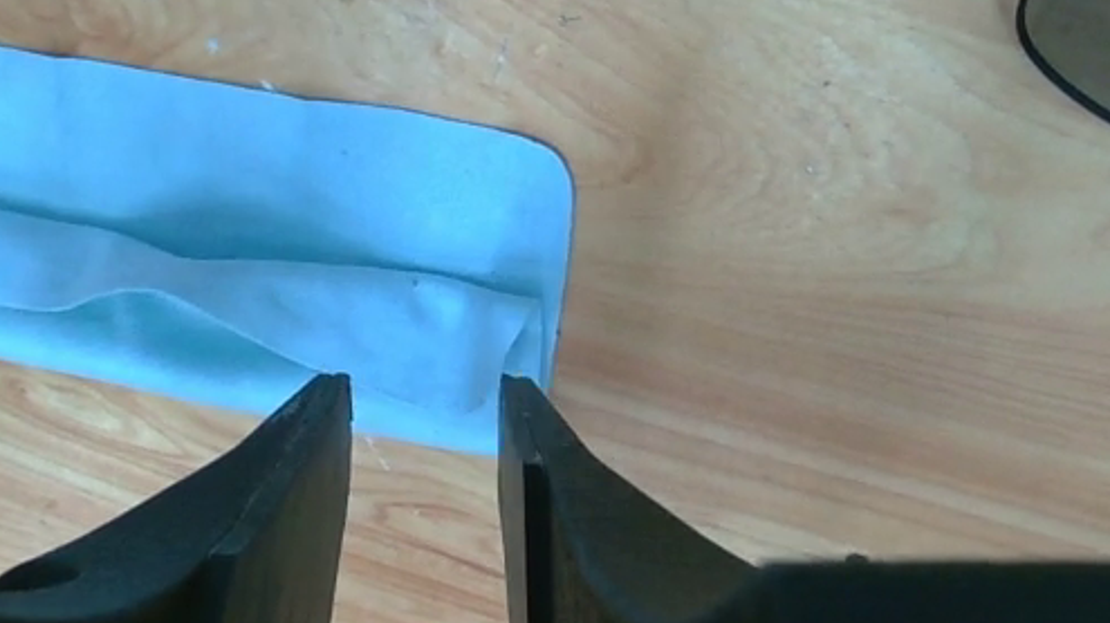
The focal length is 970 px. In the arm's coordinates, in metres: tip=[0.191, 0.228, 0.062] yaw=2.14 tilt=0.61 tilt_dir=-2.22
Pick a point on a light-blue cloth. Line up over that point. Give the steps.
Light-blue cloth: pixel (200, 240)
Where the gripper would land: (477, 318)
Offset right in the image: about -0.061 m
Offset up in the image: about 0.010 m
Image right, in the arm's axes = (cos(yaw), sin(yaw)) = (cos(2.14), sin(2.14)) = (-0.539, 0.842)
Image up, in the arm's axes = (-sin(yaw), cos(yaw)) = (-0.842, -0.539)
Move = offset right * image right + offset up * image up = -0.061 * (-0.539, 0.842) + 0.010 * (-0.842, -0.539) = (0.024, -0.057) m
New position = tip + move = (0.191, 0.228) + (0.024, -0.057) = (0.215, 0.171) m
Length of the move = sqrt(0.024^2 + (-0.057)^2) = 0.062 m
Lined up before moving (within 0.02 m)? 0.062 >= 0.02, so no
